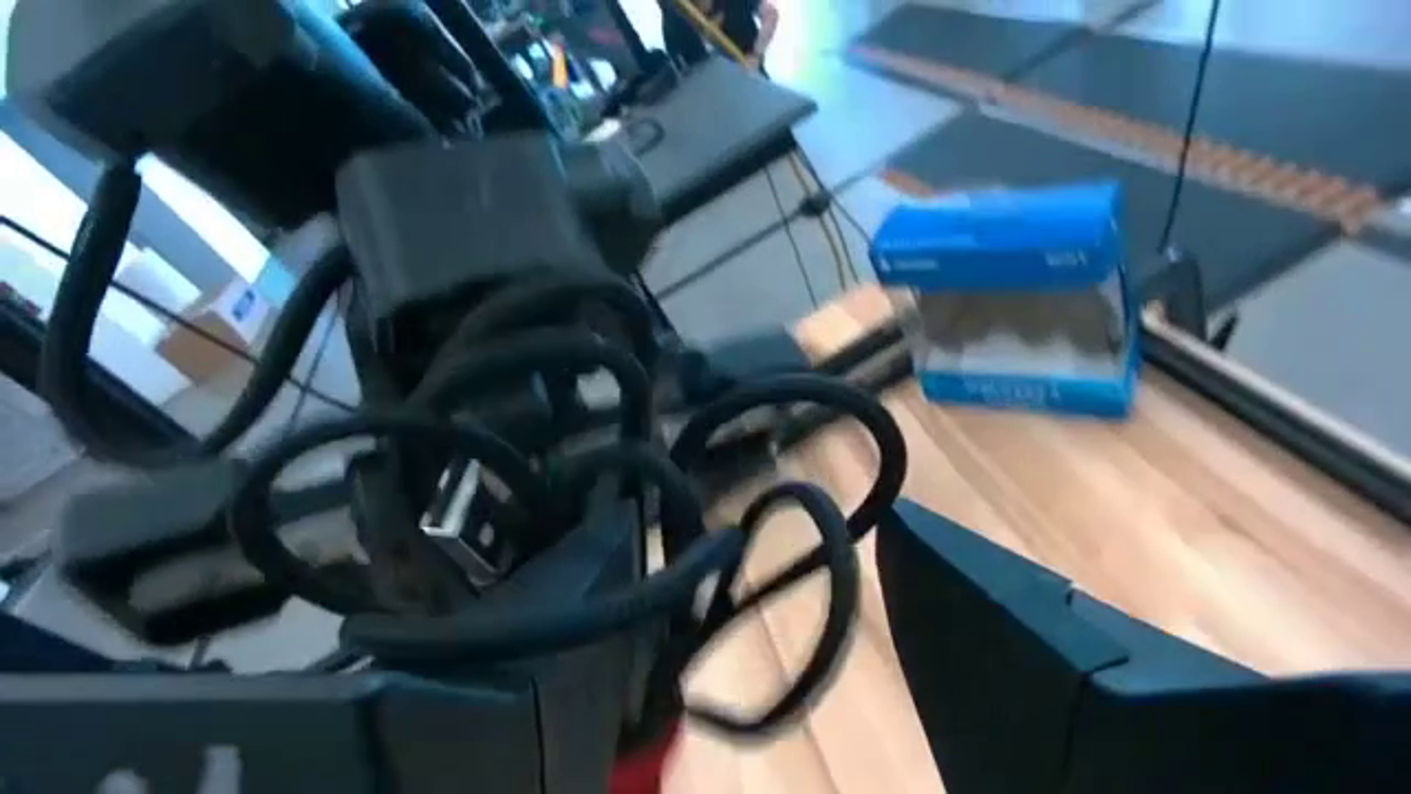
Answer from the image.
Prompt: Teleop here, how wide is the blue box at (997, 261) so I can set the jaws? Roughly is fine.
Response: Somewhere near 7 inches.

